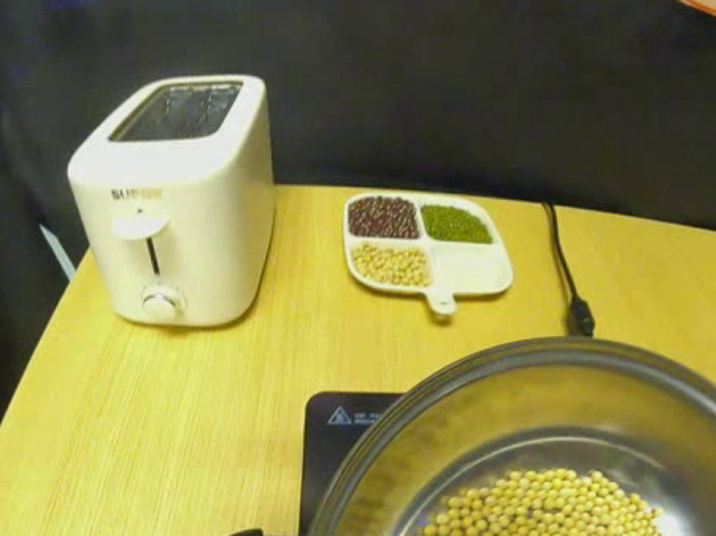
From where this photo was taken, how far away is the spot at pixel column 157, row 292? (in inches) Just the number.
13.6
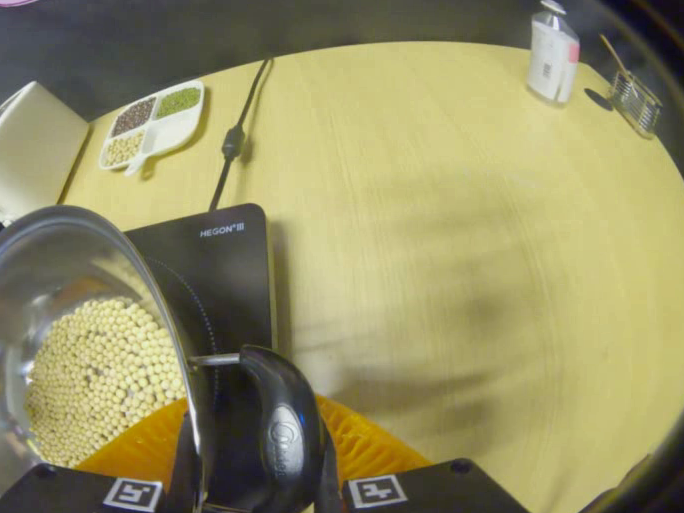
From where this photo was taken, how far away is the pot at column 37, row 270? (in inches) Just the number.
6.4
